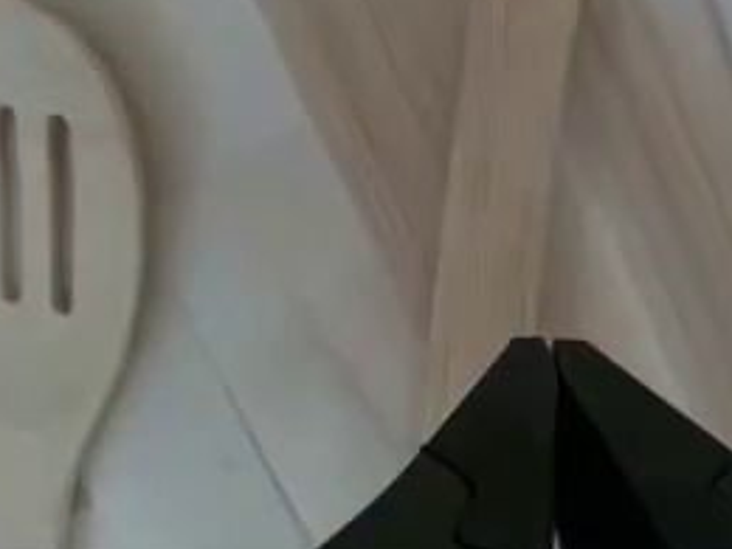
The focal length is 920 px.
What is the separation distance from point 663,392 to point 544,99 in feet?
0.208

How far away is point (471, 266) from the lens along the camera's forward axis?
0.179 meters

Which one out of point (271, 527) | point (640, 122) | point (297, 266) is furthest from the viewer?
point (271, 527)

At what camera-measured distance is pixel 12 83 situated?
0.186 metres

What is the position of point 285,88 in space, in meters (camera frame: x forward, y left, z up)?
(0.176, 0.015, 0.036)

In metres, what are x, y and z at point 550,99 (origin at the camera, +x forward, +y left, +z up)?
(0.165, -0.034, 0.032)

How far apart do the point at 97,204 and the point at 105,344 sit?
0.103 ft

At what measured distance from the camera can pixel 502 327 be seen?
18.1cm

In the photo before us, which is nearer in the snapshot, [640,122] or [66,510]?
[640,122]

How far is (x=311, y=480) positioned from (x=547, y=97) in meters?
0.097

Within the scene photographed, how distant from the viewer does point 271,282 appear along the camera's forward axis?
190 mm

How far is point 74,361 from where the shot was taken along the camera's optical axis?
20.6 cm

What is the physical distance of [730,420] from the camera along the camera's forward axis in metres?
0.178

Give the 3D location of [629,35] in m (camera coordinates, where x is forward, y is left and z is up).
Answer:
(0.158, -0.047, 0.043)

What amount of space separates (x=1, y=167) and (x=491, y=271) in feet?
0.334

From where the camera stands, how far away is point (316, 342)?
192mm

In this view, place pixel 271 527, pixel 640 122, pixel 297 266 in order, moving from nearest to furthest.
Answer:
pixel 640 122, pixel 297 266, pixel 271 527

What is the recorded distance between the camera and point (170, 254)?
0.633ft

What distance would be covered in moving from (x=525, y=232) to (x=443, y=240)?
0.053 ft

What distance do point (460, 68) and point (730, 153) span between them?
52 millimetres

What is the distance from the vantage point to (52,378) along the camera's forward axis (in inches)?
8.22

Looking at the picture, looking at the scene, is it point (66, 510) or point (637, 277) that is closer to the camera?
point (637, 277)

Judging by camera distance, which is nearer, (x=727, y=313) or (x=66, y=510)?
(x=727, y=313)
